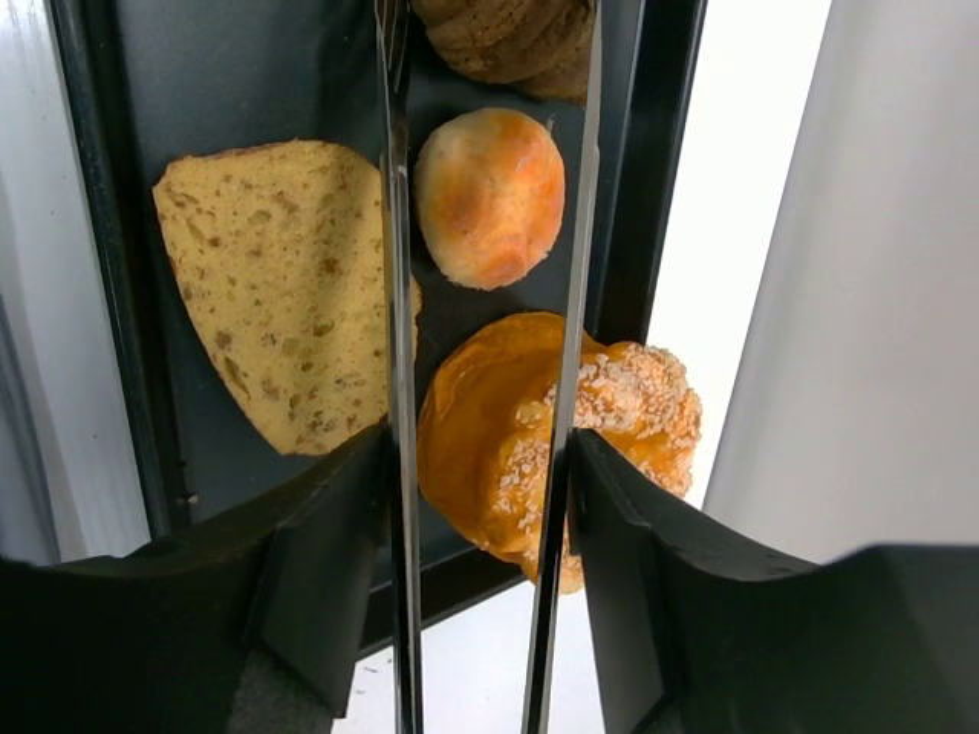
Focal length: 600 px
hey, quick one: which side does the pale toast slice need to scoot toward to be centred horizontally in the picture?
right
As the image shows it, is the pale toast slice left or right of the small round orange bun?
left
